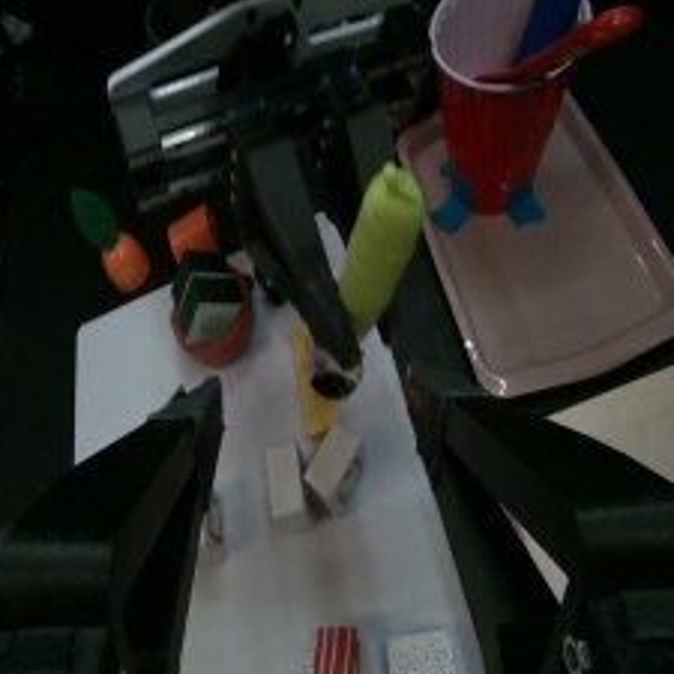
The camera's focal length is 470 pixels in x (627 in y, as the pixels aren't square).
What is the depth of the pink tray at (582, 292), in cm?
32.8
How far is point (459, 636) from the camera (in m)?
0.278
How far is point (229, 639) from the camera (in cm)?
31.6
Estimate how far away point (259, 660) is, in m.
0.307
